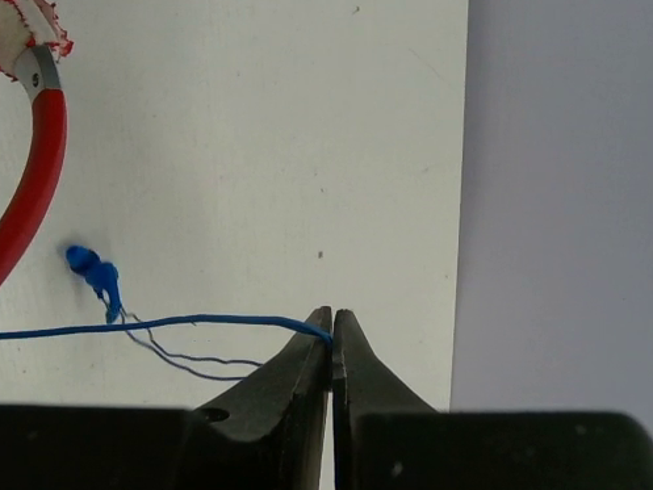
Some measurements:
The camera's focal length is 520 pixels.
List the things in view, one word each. Gripper, cord, handle, board
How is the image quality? The image is a little soft and grainy, with dull, even lighting.
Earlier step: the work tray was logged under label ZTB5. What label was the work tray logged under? Label ZTB5
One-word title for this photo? Gripping
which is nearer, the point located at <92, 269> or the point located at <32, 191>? The point located at <32, 191>.
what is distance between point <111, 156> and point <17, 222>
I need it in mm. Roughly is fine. 186 mm.
